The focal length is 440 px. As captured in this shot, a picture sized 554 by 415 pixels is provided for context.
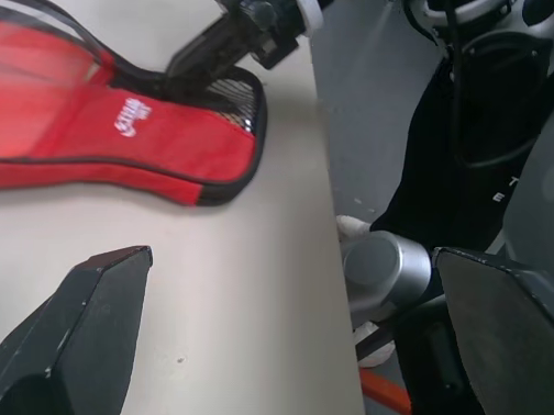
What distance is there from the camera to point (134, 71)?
0.29 m

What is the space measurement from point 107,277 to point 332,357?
0.499 feet

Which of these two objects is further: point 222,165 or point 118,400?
point 222,165

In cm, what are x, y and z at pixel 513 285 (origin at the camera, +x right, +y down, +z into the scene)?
(4.1, 1.4, 7.5)

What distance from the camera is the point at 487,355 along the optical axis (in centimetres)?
8.2

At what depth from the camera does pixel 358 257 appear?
446mm

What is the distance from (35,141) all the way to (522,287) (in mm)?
236

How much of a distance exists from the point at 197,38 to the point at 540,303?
265 mm

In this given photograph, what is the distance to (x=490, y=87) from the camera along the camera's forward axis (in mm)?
334

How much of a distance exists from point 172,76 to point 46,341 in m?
0.25

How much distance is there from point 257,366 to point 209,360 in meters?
0.02

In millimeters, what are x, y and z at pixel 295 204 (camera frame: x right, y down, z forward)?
(11, -1, 264)

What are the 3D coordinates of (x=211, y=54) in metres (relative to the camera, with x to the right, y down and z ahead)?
(-0.042, -0.099, 0.281)

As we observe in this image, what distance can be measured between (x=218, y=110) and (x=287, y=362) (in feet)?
0.56

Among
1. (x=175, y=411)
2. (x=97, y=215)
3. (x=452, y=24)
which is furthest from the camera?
(x=452, y=24)

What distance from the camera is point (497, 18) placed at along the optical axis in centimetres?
31.4

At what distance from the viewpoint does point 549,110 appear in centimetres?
31.9

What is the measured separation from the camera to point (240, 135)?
10.72 inches

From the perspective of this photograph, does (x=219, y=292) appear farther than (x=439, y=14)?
No

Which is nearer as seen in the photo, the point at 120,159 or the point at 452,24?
the point at 120,159

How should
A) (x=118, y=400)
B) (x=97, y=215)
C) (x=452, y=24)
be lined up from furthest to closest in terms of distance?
(x=452, y=24), (x=97, y=215), (x=118, y=400)

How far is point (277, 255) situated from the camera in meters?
0.23

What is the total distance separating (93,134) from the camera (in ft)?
0.79
